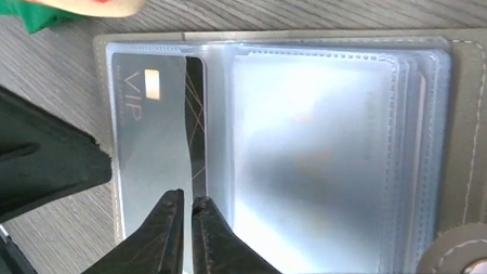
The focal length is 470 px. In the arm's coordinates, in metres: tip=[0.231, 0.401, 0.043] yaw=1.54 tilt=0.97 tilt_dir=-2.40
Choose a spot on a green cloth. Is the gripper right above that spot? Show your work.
Green cloth: at (40, 17)
Going straight down, the gripper lands at: (248, 184)
Error right in the image ≈ -0.109 m
Error up in the image ≈ 0.061 m
Image right, in the arm's axes = (cos(yaw), sin(yaw)) = (cos(1.54), sin(1.54)) = (0.031, 1.000)
Image up, in the arm's axes = (-sin(yaw), cos(yaw)) = (-1.000, 0.031)
Move = error right × image right + error up × image up = -0.109 × (0.031, 1.000) + 0.061 × (-1.000, 0.031) = (-0.064, -0.107) m
New position = tip + move = (0.231, 0.401) + (-0.064, -0.107) = (0.167, 0.294) m
Length of the move = √((-0.064)² + (-0.107)²) = 0.125 m
Lined up (within 0.02 m)? 0.125 ≥ 0.02, so no
